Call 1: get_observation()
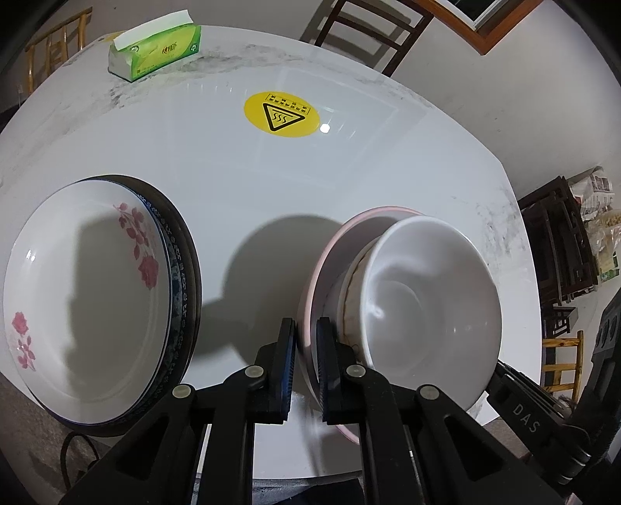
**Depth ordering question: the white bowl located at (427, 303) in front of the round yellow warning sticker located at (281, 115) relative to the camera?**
yes

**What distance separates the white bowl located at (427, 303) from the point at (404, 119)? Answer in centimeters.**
36.5

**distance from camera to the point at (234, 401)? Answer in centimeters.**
6.1

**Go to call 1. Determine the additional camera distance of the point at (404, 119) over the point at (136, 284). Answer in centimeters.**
22.3

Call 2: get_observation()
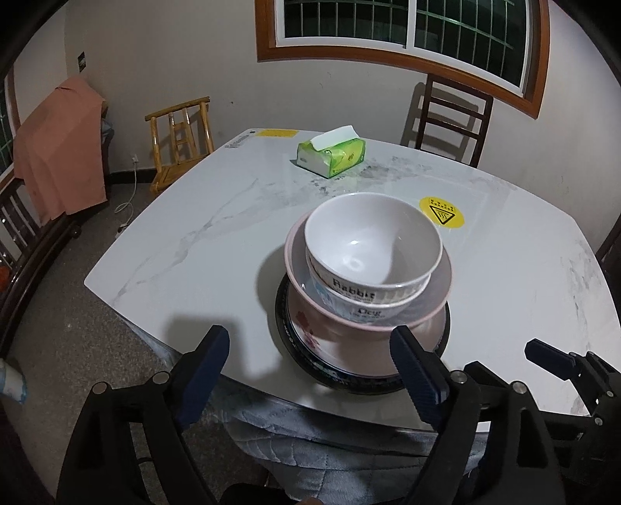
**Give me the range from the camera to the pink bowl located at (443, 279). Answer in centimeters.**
18.0

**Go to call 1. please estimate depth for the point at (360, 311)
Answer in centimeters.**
9.6

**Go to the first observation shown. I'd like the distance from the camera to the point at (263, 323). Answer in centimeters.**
17.6

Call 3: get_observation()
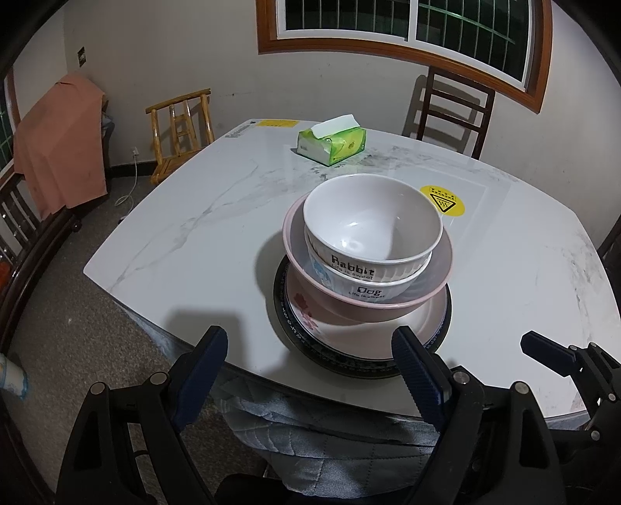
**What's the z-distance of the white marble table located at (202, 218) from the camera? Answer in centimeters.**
36.9

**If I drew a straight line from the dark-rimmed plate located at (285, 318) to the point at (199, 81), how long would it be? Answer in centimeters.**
156.5

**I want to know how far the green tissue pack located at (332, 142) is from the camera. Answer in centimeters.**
43.6

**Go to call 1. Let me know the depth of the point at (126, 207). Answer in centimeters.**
13.1

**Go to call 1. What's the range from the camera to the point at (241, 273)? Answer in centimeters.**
18.2

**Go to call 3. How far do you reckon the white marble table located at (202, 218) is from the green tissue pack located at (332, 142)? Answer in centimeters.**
29.0

